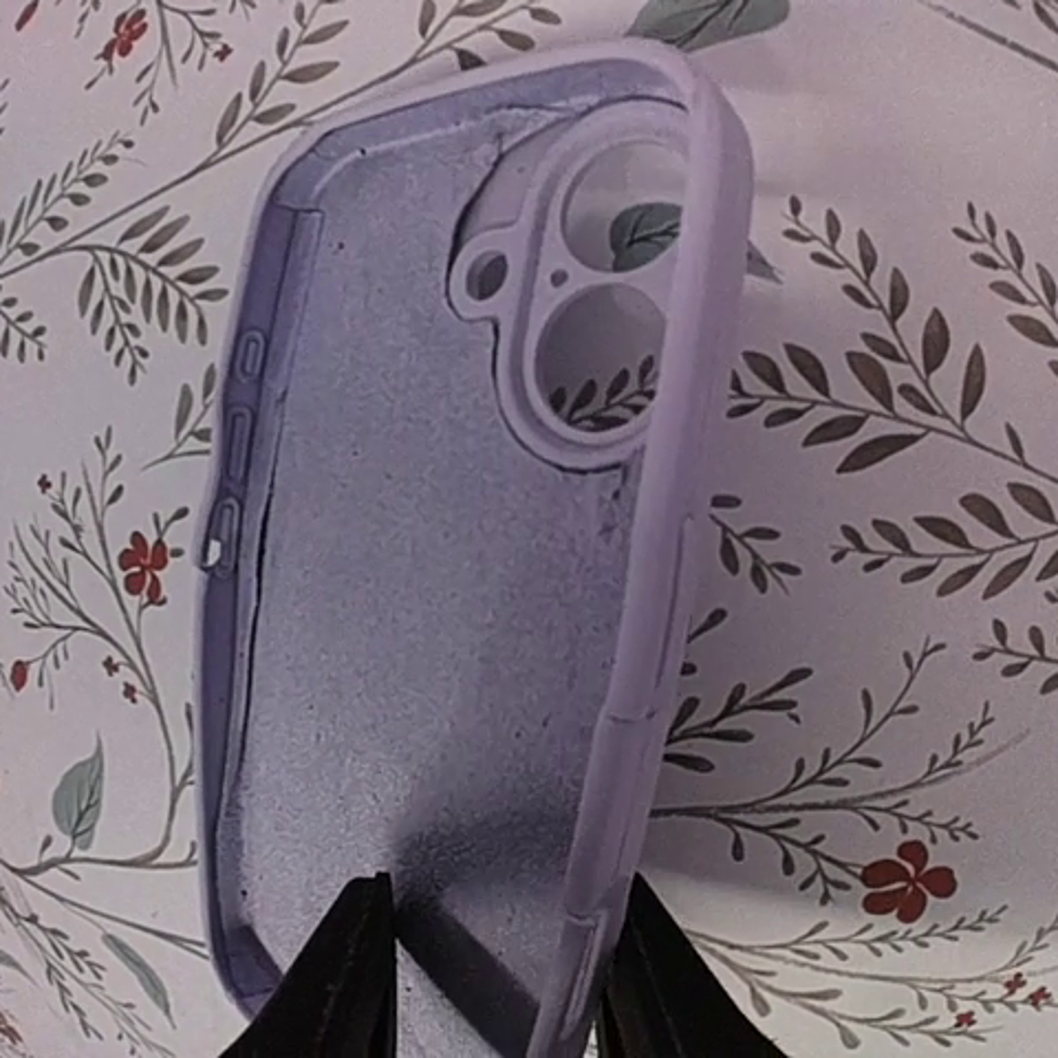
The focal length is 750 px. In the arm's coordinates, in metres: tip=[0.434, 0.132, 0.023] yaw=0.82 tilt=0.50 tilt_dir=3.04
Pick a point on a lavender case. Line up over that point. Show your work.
Lavender case: pixel (446, 607)
Going straight down, the gripper lands at: (491, 910)
Gap right in the picture: about -0.007 m
Gap up in the picture: about 0.041 m
Picture right, in the arm's axes = (cos(yaw), sin(yaw)) = (cos(0.82), sin(0.82)) = (0.682, 0.731)
Picture up, in the arm's axes = (-sin(yaw), cos(yaw)) = (-0.731, 0.682)
Move = gap right * picture right + gap up * picture up = -0.007 * (0.682, 0.731) + 0.041 * (-0.731, 0.682) = (-0.035, 0.023) m
New position = tip + move = (0.434, 0.132) + (-0.035, 0.023) = (0.399, 0.155) m
Distance to move = sqrt((-0.035)^2 + 0.023^2) = 0.042 m
Lined up already (within 0.02 m)? 0.042 >= 0.02, so no
